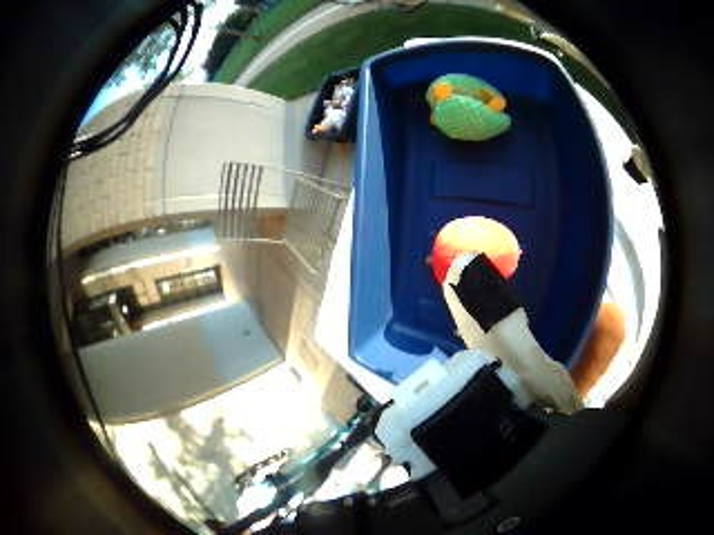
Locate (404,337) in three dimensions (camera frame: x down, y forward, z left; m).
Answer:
(0.115, 0.244, -0.075)

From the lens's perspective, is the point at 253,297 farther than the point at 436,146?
Yes

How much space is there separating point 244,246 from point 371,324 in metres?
3.674

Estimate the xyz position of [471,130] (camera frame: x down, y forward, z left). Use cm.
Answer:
(-13.8, 12.2, -11.9)

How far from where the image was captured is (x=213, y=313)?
301.5 centimetres

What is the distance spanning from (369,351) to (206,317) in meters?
4.386

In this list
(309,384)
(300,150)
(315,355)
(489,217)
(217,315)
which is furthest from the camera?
(217,315)

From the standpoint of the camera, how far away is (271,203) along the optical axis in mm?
1180

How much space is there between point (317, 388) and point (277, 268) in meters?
2.020

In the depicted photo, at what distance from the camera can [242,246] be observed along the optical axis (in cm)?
307.3

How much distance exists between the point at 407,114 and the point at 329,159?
135.1 centimetres

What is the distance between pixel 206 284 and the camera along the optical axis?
9.980ft

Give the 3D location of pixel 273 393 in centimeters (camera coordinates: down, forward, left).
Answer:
(234.4, 237.6, 148.9)

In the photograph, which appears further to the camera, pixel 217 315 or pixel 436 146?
pixel 217 315

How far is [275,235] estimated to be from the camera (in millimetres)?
2186

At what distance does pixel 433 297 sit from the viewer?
22.4 centimetres

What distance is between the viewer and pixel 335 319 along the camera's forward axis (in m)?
0.372

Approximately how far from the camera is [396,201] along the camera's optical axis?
210 mm

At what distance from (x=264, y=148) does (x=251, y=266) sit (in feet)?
8.776

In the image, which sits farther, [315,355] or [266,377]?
[266,377]

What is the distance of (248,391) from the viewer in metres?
2.211

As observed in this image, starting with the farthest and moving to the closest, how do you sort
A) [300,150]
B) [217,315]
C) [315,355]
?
[217,315] > [315,355] > [300,150]

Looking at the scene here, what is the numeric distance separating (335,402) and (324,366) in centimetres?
73.1
